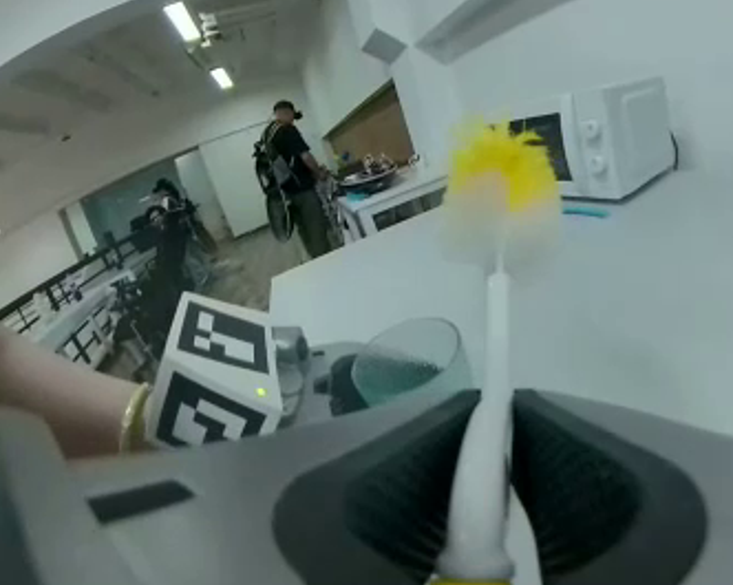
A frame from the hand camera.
Prompt: How far away does the brush at pixel (489, 394) sit from the point where this was shot?
Response: about 10.4 cm

Prompt: Which one is closer to the lens, the surface at (400, 259) or the surface at (444, 27), in this image?
Response: the surface at (400, 259)

Prompt: distance from camera to the surface at (232, 188)?
Response: about 542.1 cm

Prompt: Estimate how far from the lens the surface at (606, 316) is.
Response: about 32.5 cm

Prompt: Tell me which of the surface at (365, 146) and the surface at (650, 40) sits nearer to the lens.
Response: the surface at (650, 40)

Prompt: How much distance separates the camera from the surface at (674, 102)?
Response: about 53.5 cm

